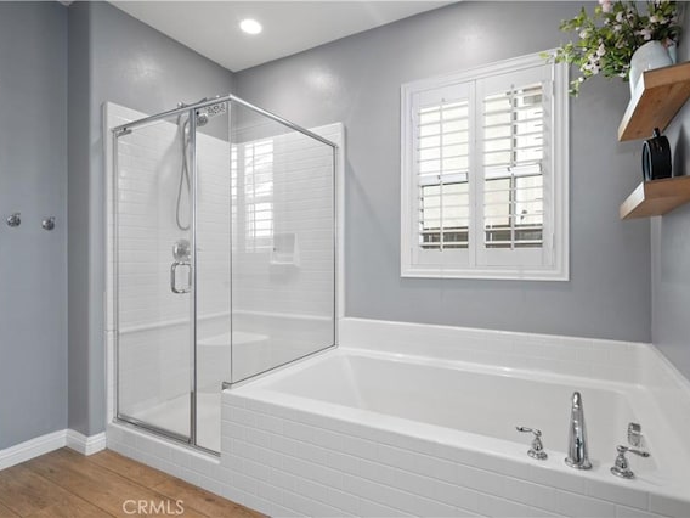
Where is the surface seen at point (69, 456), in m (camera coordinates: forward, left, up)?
(2.40, 1.60, -1.15)

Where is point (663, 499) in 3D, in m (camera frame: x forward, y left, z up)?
(1.10, -0.90, -0.68)

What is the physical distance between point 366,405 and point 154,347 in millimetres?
1315

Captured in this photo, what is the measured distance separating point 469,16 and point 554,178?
3.72 ft

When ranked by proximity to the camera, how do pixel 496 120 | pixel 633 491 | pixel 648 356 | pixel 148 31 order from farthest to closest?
pixel 148 31 > pixel 496 120 > pixel 648 356 > pixel 633 491

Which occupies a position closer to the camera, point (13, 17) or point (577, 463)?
point (577, 463)

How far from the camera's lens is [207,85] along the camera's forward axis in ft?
10.5

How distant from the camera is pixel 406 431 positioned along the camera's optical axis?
4.99 feet

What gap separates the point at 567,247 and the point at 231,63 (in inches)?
113

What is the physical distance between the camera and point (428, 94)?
8.30ft

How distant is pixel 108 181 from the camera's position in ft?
8.27

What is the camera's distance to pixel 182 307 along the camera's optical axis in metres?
2.26

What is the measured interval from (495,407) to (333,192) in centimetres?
169

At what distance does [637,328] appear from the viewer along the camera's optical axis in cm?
199

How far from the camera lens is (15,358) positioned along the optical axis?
2.32 m

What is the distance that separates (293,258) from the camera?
2.44 metres

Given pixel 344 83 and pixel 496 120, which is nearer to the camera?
pixel 496 120

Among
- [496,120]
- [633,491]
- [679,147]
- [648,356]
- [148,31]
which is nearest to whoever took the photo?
[633,491]

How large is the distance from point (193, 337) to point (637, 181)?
2455 mm

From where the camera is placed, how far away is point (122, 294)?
8.25ft

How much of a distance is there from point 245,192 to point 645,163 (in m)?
1.77

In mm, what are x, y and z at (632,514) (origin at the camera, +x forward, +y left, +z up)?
(1146, -847, -753)
